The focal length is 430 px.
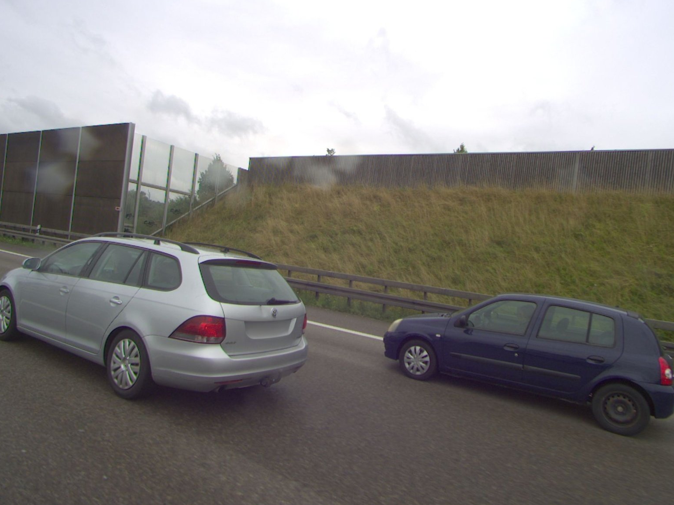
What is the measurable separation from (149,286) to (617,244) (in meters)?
18.6

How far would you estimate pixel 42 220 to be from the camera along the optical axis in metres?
27.9

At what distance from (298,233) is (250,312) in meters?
20.9

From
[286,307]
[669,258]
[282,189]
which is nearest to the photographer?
[286,307]

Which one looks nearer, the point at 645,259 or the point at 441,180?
the point at 645,259

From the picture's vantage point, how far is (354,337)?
9007 millimetres

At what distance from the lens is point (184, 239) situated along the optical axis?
25.8 m

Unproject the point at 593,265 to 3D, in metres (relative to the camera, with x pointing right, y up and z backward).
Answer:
(9.78, -0.48, -16.29)

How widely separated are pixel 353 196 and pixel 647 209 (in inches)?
573

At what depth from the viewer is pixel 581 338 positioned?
512 cm

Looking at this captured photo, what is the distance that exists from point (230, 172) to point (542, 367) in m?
37.3

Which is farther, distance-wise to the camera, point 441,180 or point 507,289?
point 441,180

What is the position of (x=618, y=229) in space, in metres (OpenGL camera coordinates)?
(11.83, 0.92, -17.98)

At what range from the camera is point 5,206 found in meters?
31.0

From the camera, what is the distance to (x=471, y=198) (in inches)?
896

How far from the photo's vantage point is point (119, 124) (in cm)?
2392

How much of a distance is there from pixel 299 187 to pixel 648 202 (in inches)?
762

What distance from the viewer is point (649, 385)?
4681 mm

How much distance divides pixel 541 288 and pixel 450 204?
7943mm

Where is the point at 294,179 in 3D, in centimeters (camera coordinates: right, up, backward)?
(-305, 507, -3143)

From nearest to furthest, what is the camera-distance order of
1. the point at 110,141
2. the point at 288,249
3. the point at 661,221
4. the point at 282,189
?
the point at 661,221
the point at 288,249
the point at 110,141
the point at 282,189

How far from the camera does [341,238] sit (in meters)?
22.2

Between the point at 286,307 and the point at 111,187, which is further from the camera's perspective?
the point at 111,187
